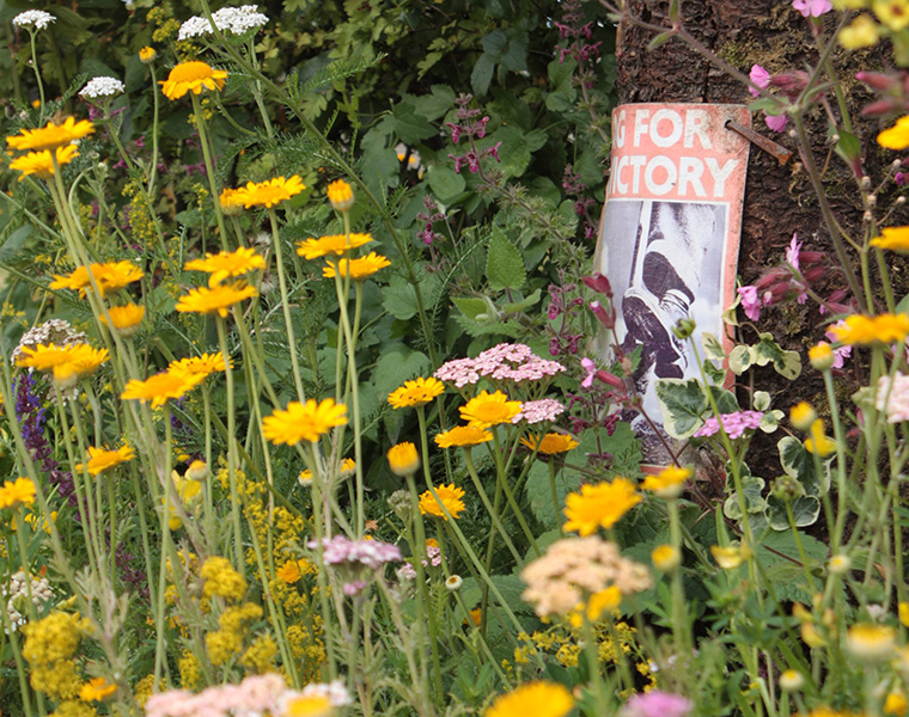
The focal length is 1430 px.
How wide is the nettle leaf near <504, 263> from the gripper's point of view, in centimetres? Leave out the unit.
2.4
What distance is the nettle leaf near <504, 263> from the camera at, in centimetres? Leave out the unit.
89.5
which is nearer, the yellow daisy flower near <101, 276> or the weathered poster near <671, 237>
yellow daisy flower
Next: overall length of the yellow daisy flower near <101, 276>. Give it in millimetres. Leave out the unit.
45
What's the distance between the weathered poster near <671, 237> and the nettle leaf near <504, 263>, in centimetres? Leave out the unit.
11.9
